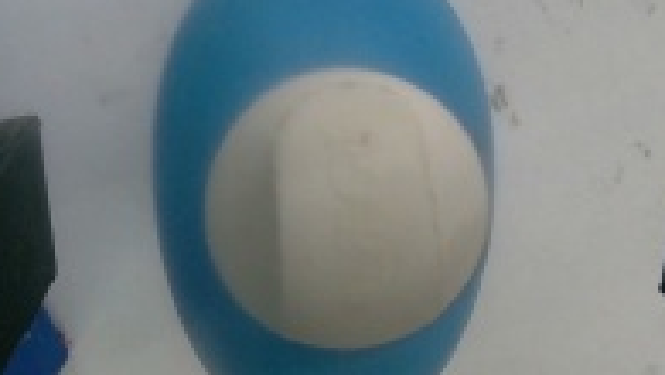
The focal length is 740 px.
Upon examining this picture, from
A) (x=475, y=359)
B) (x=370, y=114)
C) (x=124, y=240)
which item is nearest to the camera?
(x=370, y=114)

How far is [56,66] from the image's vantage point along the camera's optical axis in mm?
258

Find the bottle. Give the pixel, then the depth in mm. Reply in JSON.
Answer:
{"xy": [322, 206], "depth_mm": 77}

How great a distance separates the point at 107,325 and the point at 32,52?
0.343 ft

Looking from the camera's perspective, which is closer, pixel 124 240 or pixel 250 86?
pixel 250 86

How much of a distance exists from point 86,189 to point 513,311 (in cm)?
16.7

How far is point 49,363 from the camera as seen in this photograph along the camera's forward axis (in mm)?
263

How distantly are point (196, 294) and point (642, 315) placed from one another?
0.24 m

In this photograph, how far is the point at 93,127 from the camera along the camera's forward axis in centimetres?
26.4

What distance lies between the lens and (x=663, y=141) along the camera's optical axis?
0.942 ft

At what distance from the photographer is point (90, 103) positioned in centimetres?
26.2

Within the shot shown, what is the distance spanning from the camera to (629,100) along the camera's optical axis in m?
0.28

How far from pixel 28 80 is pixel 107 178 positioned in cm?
4.6

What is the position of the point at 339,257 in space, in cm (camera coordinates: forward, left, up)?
(8.0, -0.1, -0.7)

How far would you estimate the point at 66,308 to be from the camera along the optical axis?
27.6 centimetres

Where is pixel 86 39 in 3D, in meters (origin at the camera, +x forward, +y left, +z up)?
(0.257, 0.088, 0.053)

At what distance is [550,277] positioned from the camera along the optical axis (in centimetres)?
29.4

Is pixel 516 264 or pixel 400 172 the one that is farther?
pixel 516 264
